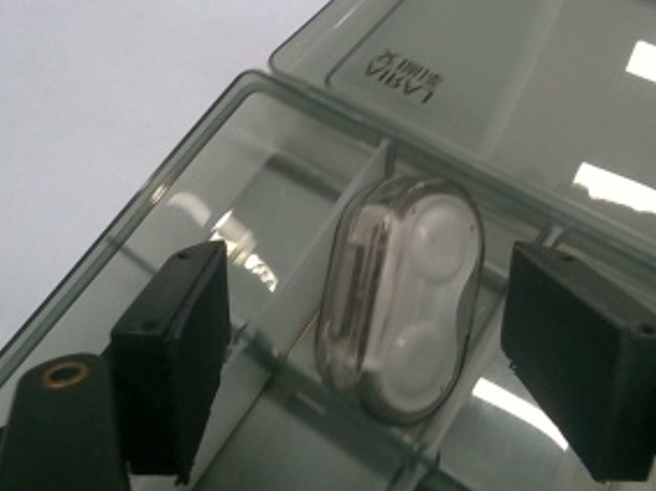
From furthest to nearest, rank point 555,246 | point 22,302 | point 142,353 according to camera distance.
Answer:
point 22,302 > point 555,246 > point 142,353

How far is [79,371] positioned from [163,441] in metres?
0.015

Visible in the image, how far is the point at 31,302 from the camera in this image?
0.172m

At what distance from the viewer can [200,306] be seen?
3.10 inches

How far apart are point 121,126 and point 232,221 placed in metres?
0.065

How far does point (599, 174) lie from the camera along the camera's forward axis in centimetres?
17.1

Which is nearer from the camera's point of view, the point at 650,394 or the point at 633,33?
the point at 650,394

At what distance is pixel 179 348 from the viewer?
0.069 meters

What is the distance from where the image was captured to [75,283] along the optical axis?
0.424ft

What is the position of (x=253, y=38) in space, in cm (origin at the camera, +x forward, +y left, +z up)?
(20.9, 3.1, 8.6)

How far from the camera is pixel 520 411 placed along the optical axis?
0.144 metres

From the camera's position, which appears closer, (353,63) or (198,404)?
(198,404)

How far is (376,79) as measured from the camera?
186 mm

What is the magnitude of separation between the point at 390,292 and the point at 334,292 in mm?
14

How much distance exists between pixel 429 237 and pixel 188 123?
0.113 metres

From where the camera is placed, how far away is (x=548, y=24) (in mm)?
196

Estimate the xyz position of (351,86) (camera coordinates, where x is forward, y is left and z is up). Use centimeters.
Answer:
(18.4, -0.8, 5.7)
